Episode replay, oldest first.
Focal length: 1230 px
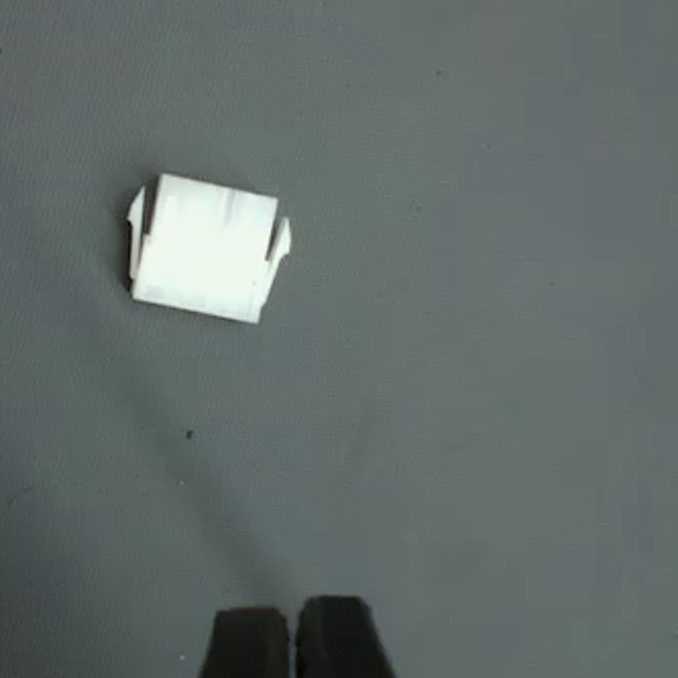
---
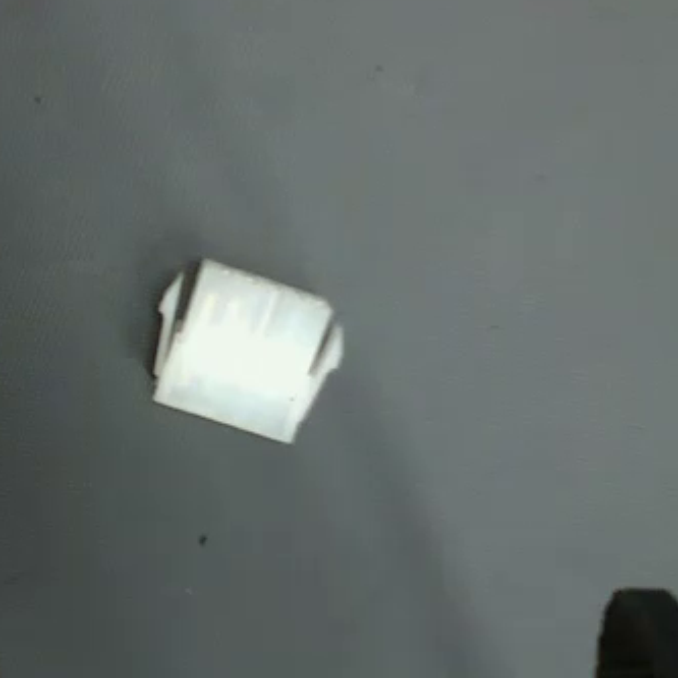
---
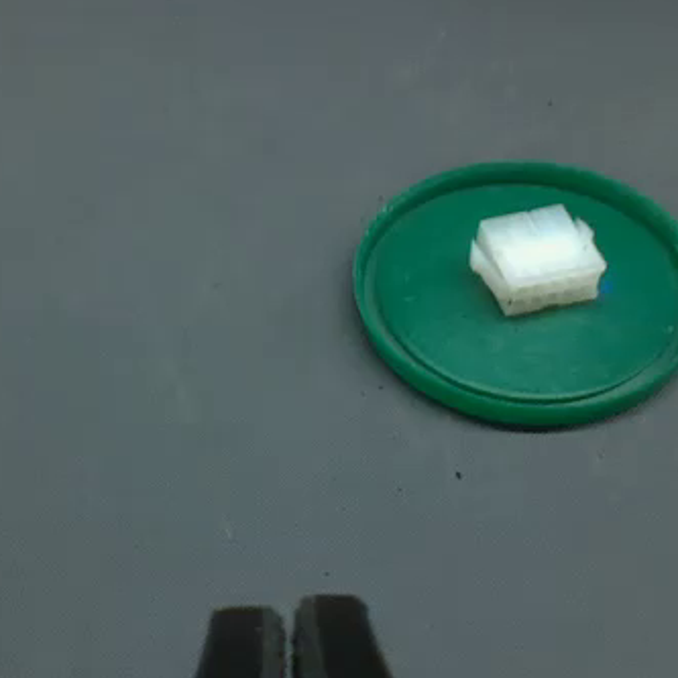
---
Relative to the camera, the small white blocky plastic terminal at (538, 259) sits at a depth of 30.5 centimetres.
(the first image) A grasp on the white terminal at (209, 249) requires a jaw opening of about 2.9 centimetres.
